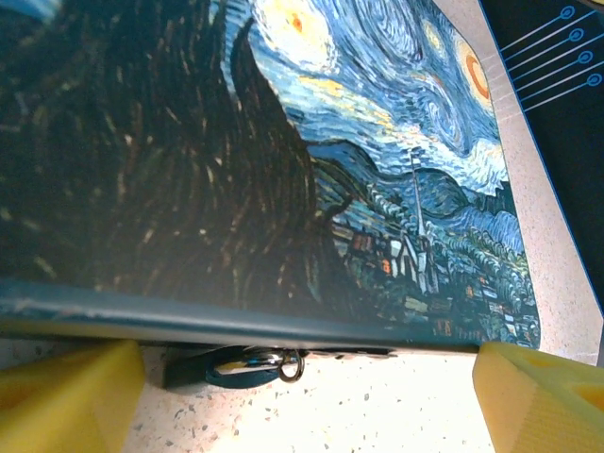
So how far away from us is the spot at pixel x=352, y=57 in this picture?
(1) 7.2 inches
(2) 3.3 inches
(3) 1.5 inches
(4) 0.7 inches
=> (2) 3.3 inches
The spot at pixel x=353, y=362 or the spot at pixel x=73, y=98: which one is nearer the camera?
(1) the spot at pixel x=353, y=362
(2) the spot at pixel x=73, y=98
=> (2) the spot at pixel x=73, y=98
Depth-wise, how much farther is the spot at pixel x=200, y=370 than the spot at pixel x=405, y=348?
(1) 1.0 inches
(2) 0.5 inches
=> (1) 1.0 inches
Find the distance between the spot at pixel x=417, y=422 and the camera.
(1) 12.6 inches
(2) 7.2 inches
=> (2) 7.2 inches
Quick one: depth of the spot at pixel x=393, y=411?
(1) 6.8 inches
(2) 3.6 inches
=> (1) 6.8 inches
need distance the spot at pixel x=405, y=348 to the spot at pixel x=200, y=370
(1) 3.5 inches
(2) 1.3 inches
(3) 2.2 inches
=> (3) 2.2 inches
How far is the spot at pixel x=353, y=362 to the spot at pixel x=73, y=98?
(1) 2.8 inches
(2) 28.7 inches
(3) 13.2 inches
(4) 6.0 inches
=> (4) 6.0 inches
